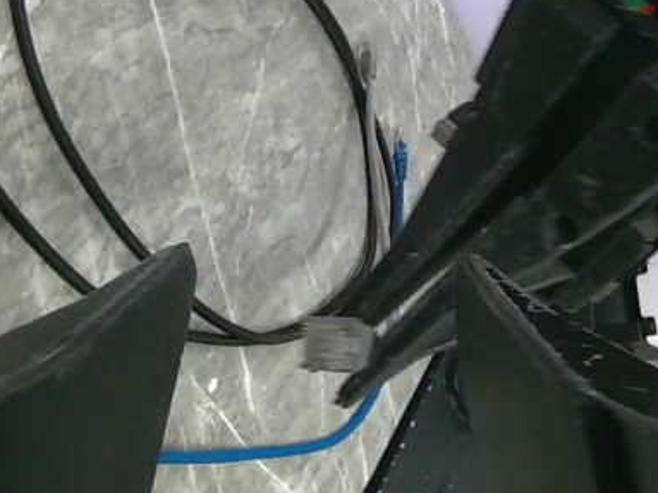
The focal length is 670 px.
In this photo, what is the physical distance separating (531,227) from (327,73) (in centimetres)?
36.2

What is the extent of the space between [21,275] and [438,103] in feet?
1.45

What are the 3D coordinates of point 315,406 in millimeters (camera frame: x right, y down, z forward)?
(-8, 98, 427)

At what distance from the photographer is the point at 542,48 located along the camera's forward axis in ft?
0.49

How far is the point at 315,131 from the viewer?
47.7 cm

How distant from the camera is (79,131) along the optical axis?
329 mm

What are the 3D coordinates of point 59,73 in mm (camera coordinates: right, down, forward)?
(-132, -85, 326)

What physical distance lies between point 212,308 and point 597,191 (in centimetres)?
25.9

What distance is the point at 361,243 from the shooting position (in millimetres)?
496

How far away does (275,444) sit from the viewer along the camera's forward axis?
0.40 meters

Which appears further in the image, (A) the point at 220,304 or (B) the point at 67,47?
(A) the point at 220,304

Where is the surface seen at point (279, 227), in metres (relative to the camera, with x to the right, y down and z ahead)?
(-0.031, -0.013, 0.430)

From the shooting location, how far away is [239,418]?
378 mm

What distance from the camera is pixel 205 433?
0.36 metres

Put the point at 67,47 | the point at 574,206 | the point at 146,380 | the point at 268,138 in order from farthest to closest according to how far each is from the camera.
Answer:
the point at 268,138, the point at 67,47, the point at 574,206, the point at 146,380

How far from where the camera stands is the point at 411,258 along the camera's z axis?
0.18m

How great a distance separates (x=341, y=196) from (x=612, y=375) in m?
0.41

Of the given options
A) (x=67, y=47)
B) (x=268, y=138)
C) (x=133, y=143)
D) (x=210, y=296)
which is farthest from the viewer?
(x=268, y=138)

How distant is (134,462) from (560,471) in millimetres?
72

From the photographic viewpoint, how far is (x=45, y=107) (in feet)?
1.01

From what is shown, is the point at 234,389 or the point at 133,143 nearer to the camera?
the point at 133,143

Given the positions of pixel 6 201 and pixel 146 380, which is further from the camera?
pixel 6 201

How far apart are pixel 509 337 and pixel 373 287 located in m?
0.09
